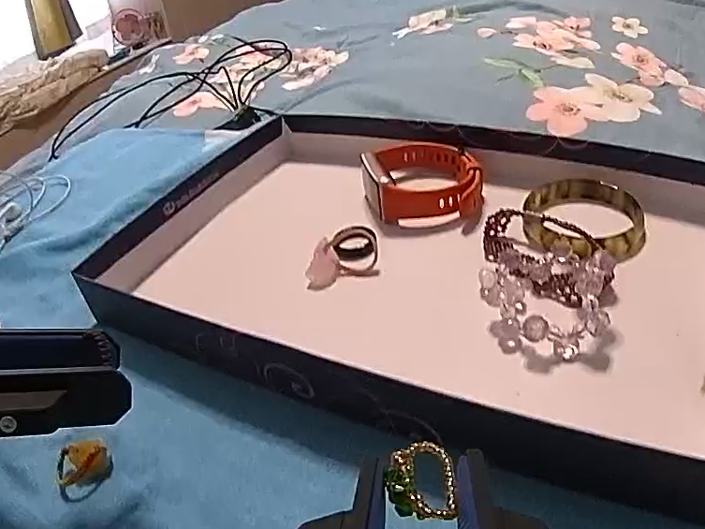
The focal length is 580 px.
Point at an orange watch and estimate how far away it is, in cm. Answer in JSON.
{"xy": [395, 201], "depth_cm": 28.4}
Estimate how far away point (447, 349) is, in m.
0.23
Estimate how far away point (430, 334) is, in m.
0.23
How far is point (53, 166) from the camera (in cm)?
45.5
